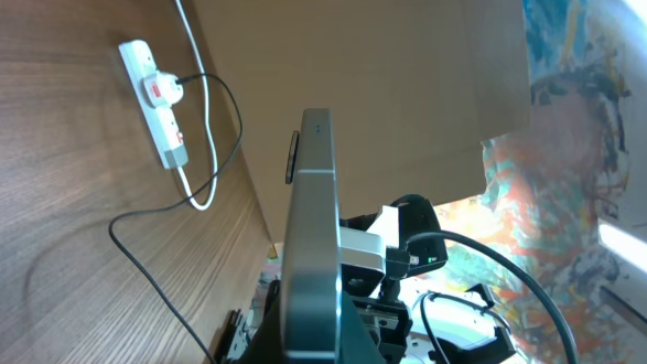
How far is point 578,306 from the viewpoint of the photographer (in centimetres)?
277.7

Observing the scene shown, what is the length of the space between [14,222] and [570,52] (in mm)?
2892

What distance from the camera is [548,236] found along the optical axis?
2620mm

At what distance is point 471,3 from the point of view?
0.871 m

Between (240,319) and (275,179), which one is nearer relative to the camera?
(240,319)

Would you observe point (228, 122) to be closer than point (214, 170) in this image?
No

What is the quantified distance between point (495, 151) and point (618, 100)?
0.824 meters

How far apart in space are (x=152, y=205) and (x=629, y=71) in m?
2.940

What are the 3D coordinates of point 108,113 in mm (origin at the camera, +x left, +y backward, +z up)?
(289, -470, 93)

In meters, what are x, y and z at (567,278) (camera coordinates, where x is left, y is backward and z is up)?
(-1.839, -2.712, -0.728)

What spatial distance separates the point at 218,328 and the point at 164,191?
26.7cm

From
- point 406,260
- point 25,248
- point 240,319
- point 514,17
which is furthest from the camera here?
point 514,17

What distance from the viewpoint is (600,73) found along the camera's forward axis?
2331mm

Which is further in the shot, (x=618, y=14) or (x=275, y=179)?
(x=618, y=14)

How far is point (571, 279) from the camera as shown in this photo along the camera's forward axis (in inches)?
106.84

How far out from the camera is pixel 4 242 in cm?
29.9

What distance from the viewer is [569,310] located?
2794mm

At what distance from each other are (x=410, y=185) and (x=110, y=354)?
2.658ft

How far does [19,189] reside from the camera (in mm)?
322

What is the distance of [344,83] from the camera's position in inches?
36.62

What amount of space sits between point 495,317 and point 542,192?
2.464 m

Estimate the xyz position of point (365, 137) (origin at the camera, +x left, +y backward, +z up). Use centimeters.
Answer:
(-11.3, -97.3, 12.1)

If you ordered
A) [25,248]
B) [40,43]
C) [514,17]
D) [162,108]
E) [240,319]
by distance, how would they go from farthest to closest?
1. [514,17]
2. [240,319]
3. [162,108]
4. [40,43]
5. [25,248]
